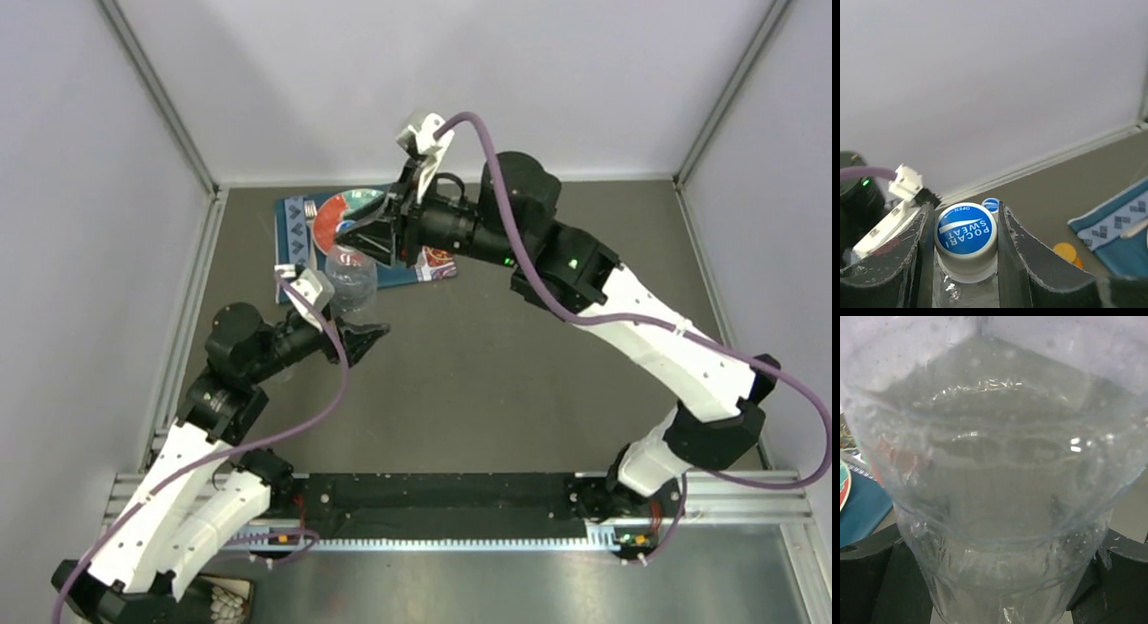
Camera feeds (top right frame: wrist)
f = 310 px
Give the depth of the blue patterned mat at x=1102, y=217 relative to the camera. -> about 66.4 centimeters
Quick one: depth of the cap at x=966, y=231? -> about 12.4 centimeters
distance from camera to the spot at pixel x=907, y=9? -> about 52.8 centimeters
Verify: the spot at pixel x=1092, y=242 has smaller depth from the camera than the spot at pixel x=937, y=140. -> yes
